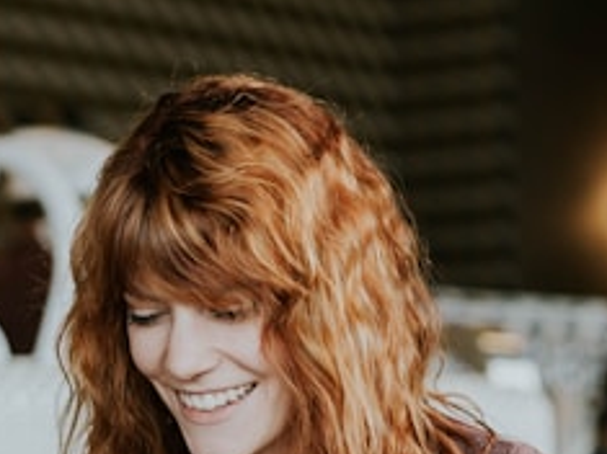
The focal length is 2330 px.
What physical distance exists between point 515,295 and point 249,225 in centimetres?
734

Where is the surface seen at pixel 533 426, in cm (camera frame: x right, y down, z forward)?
(26, 22, 260)

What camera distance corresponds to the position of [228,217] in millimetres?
1686

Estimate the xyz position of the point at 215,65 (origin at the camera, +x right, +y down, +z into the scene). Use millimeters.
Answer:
(-310, -569, 8247)

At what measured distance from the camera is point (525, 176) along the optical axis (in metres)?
9.05

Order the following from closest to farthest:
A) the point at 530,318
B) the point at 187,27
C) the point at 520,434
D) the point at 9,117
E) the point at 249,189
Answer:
1. the point at 249,189
2. the point at 520,434
3. the point at 9,117
4. the point at 530,318
5. the point at 187,27

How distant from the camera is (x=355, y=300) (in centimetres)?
174

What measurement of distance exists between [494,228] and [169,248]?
24.3 ft

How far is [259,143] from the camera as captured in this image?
171cm

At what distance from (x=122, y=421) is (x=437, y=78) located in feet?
24.0

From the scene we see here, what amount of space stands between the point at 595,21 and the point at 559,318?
131 inches

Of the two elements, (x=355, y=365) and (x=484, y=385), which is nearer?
(x=355, y=365)

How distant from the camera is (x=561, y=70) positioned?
30.5 ft

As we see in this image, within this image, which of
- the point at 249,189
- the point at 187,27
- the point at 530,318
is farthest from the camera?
the point at 187,27

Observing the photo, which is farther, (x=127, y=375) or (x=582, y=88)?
(x=582, y=88)

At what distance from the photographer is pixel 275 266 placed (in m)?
1.68

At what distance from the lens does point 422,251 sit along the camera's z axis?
1.94 meters

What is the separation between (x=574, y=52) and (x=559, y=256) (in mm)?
836

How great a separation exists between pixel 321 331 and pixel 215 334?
0.26 ft

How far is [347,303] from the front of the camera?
1733 mm

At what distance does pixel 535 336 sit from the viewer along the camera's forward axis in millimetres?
5901

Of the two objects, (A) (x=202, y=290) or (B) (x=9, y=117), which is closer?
(A) (x=202, y=290)

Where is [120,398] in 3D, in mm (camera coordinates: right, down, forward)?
(-146, 137, 1857)
